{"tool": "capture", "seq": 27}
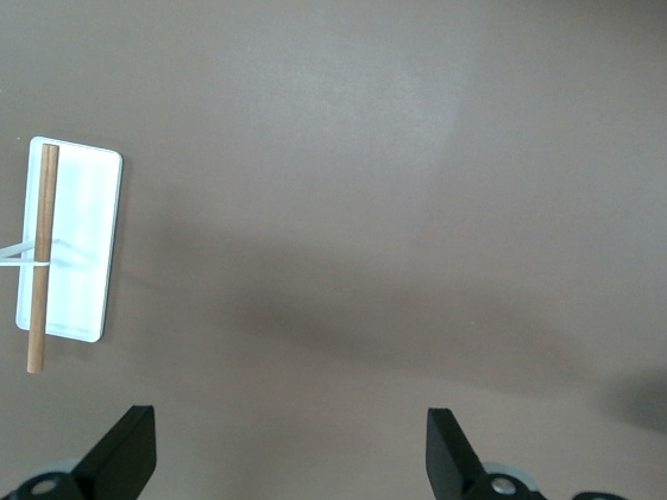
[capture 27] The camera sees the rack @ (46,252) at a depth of 43.9 cm.
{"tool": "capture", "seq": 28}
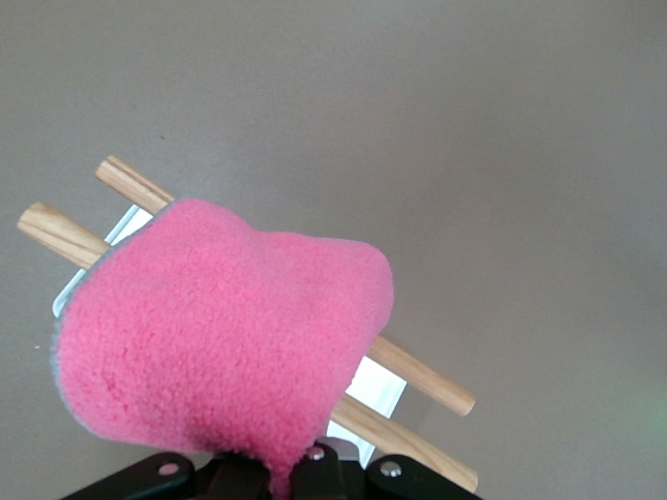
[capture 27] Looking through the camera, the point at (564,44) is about 50.7 cm away.
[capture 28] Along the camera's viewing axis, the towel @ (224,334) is 12.3 cm out.
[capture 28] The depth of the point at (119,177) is 22.0 cm.
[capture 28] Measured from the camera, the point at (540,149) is 45.0 cm away.
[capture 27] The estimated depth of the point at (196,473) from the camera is 61.0 cm.
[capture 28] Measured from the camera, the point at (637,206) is 47.6 cm away.
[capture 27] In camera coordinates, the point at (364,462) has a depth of 60.8 cm.
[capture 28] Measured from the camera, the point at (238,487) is 10.1 cm away.
